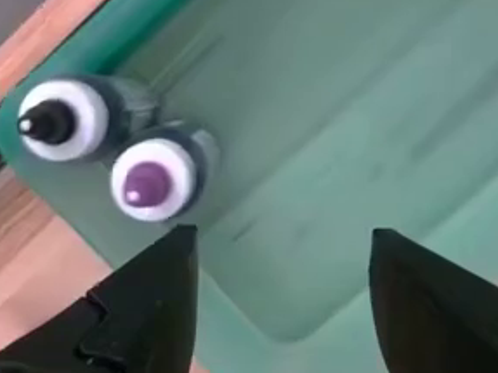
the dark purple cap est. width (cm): 1.5
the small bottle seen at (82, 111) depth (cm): 19.0
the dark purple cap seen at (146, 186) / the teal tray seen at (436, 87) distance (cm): 16.4
